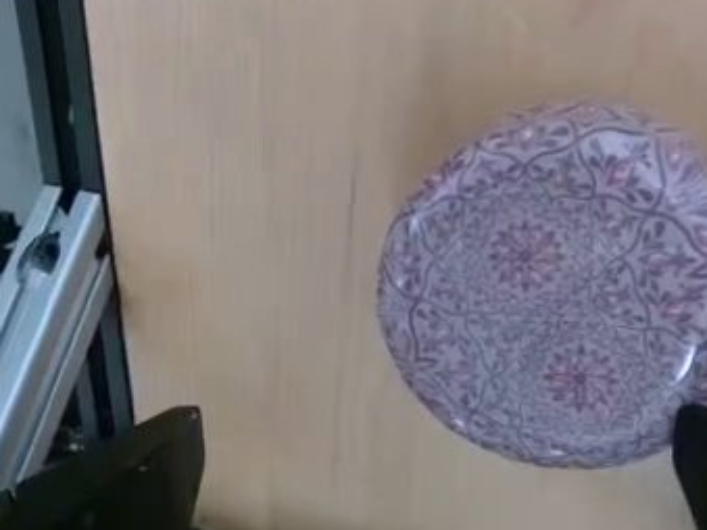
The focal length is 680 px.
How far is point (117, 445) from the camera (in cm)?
8.9
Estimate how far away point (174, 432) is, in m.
0.095
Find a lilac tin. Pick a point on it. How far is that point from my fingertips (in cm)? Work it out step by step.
Where the fingertips would meet: at (435, 433), depth ≈ 10.9 cm
Lilac tin: at (572, 280), depth ≈ 10.3 cm
Ahead = object depth - fingertip depth = 10.3 - 10.9 = -0.6 cm
Right of the fingertips ≈ 2.1 cm
Down from the fingertips ≈ -2.4 cm
Distance = √(ahead² + right² + down²) = √((-0.6)² + 2.1² + (-2.4)²) = 3.2 cm
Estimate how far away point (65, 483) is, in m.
0.076
